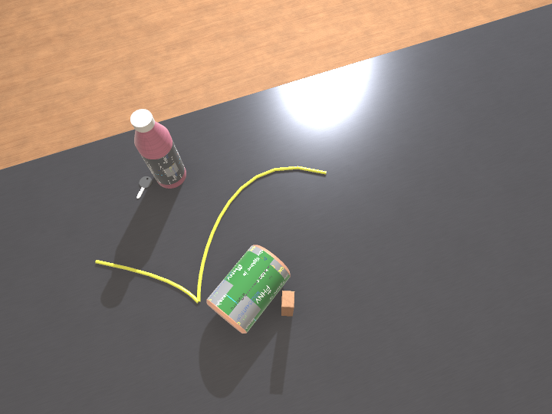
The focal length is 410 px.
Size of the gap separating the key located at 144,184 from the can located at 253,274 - 21.7 cm
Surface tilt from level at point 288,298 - 0°
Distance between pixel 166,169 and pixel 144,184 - 8.1 cm
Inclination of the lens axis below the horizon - 67°
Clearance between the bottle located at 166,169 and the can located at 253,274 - 17.8 cm
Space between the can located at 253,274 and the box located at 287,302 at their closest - 0.8 cm
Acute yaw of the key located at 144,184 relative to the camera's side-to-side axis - 89°
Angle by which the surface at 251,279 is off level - 3°
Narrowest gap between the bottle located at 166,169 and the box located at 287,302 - 26.5 cm
